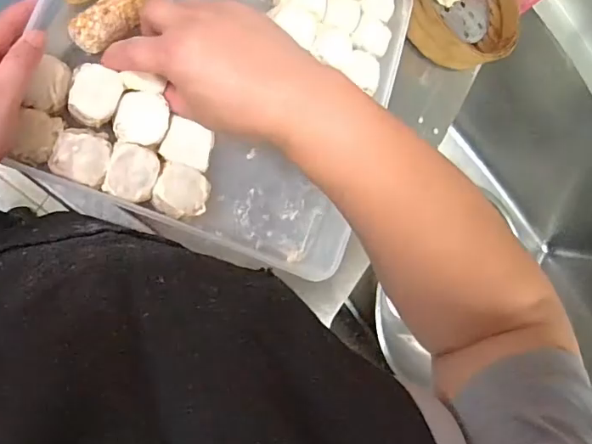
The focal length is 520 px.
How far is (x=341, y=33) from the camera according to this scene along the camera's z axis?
0.447m

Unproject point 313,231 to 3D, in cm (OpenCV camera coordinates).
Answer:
(1.6, 0.8, 47.0)

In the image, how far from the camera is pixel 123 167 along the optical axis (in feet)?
1.175

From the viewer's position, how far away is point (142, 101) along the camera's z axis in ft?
1.188

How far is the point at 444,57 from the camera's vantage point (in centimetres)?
49.4

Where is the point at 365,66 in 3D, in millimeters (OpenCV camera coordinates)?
(68, -139, 460)

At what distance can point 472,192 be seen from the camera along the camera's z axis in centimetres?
31.0

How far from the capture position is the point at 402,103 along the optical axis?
0.521 meters

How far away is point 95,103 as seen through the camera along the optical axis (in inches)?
13.41

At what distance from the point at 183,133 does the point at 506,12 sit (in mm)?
400

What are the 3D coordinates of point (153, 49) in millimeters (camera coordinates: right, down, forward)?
(-87, -113, 315)

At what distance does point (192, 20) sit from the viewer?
0.315 m

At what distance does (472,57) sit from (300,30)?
0.178 metres

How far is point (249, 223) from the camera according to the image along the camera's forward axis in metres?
0.438
